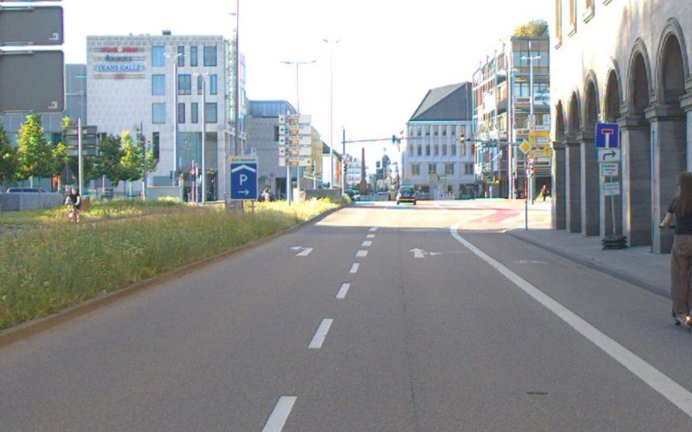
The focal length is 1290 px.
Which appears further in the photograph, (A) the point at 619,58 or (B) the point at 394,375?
(A) the point at 619,58

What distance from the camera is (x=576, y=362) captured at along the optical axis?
11707mm

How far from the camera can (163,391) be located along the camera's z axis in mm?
9903

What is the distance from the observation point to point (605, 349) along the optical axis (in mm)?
12685

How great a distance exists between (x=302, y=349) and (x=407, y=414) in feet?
12.0

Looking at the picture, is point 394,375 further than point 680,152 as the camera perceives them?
No

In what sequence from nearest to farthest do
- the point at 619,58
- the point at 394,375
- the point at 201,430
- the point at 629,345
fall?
the point at 201,430, the point at 394,375, the point at 629,345, the point at 619,58

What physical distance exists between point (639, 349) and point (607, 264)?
12.8m

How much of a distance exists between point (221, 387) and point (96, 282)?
7423 millimetres

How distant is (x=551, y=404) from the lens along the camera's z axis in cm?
943

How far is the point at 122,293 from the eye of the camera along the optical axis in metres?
17.7

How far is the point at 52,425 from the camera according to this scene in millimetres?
8395

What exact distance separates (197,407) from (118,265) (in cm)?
968

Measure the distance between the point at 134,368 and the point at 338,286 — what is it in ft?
32.9

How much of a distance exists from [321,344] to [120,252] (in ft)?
24.3

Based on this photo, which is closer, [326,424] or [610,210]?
[326,424]

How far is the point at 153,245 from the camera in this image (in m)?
21.9

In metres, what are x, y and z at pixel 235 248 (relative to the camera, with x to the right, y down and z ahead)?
(-2.60, 0.73, 30.45)

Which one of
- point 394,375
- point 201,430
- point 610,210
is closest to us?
point 201,430

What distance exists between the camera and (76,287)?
15911 millimetres

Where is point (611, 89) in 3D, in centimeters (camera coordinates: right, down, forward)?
(735, -334, 3530)

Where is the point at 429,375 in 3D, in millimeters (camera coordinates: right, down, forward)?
(705, 1272, 10775)

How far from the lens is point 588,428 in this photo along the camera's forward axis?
8.37 meters
